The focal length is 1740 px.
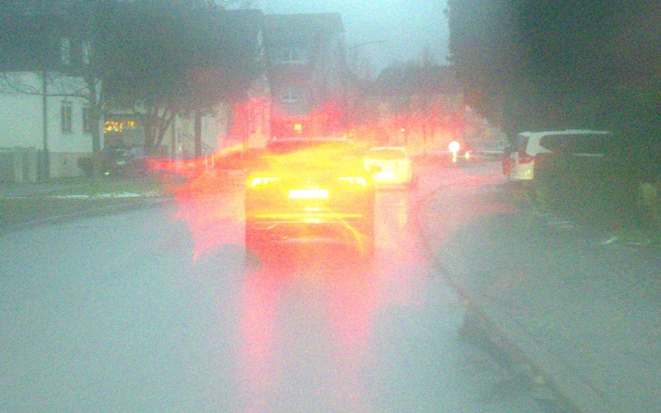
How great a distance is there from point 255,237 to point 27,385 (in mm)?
12176

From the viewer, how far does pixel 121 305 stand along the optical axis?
16.6 metres

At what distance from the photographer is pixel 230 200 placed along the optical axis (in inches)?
910

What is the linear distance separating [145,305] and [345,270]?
274 inches

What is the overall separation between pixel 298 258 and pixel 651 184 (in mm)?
8210

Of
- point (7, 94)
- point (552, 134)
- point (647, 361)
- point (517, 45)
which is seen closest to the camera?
point (647, 361)

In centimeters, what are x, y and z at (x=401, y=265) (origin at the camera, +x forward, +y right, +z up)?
(2278, 92, -76)

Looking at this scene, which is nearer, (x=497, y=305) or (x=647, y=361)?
(x=647, y=361)

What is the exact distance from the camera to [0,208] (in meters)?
36.3

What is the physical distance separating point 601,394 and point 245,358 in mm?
2936

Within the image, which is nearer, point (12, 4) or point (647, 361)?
point (647, 361)

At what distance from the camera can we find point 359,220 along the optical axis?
23.1 metres

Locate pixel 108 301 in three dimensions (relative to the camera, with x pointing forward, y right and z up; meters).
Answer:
(16.89, -2.15, -0.91)

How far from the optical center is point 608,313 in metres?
15.1

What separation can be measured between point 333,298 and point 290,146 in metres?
2.08

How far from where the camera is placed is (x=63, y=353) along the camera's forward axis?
42.3 feet

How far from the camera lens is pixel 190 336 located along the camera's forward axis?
14.1m

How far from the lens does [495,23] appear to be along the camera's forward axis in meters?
41.1

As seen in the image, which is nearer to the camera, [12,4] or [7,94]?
[12,4]

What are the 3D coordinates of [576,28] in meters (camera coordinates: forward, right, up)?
(40.48, 5.68, 4.10)

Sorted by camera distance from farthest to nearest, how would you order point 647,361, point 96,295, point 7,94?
point 7,94 → point 96,295 → point 647,361

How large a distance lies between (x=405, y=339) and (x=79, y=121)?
202 ft

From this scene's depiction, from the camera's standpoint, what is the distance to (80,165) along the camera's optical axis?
73.1m
